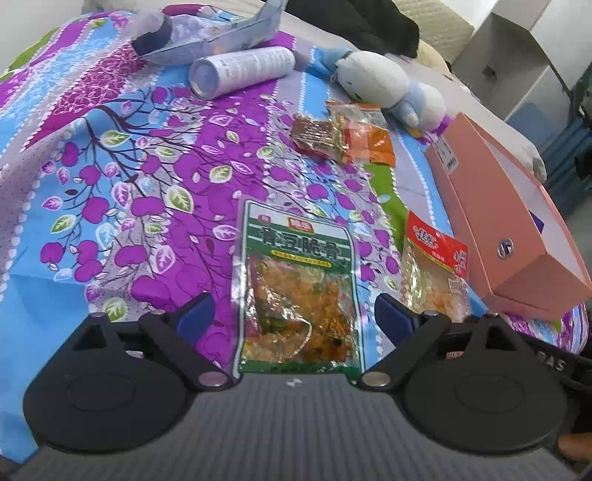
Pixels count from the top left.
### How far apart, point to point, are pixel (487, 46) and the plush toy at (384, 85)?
about 82.2 in

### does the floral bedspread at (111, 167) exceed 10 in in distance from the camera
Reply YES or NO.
NO

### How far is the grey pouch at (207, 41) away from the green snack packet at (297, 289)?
about 12.7 in

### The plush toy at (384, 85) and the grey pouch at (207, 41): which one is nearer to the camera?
the grey pouch

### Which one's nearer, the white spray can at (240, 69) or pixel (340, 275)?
pixel (340, 275)

